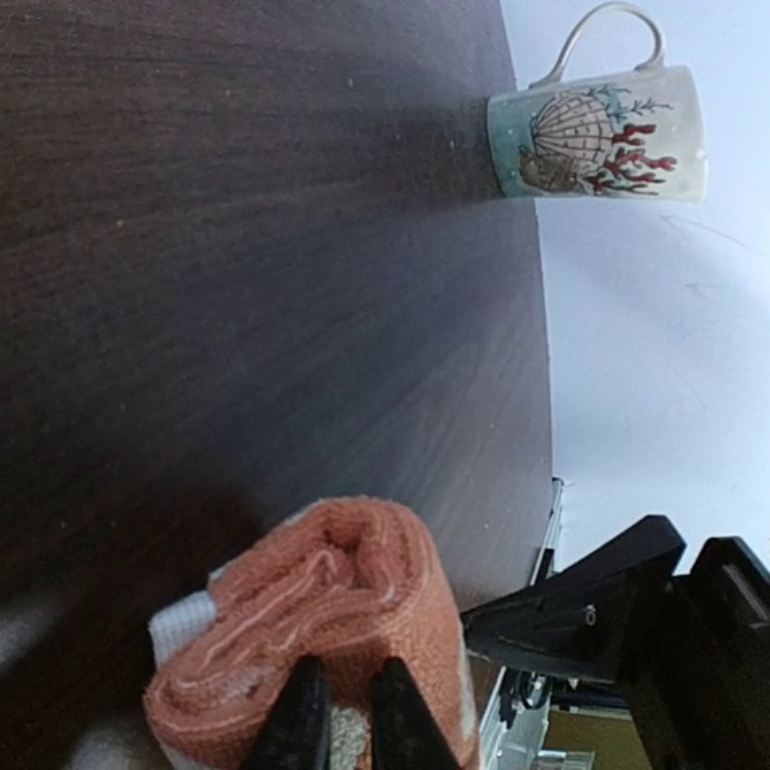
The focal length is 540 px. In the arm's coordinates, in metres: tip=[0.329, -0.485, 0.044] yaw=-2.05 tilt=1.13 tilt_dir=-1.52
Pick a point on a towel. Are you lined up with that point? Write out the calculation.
Towel: at (343, 585)
Going straight down, the gripper lands at: (350, 679)
Gap right in the picture: about 0.006 m
Gap up in the picture: about 0.017 m
Picture right, in the arm's axes = (cos(yaw), sin(yaw)) = (cos(-2.05), sin(-2.05)) = (-0.461, -0.887)
Picture up, in the arm's axes = (-sin(yaw), cos(yaw)) = (0.887, -0.461)
Move = gap right * picture right + gap up * picture up = 0.006 * (-0.461, -0.887) + 0.017 * (0.887, -0.461) = (0.012, -0.013) m
New position = tip + move = (0.329, -0.485) + (0.012, -0.013) = (0.341, -0.498) m
Length of the move = sqrt(0.012^2 + (-0.013)^2) = 0.018 m
Lined up (within 0.02 m)? 0.018 < 0.02, so yes
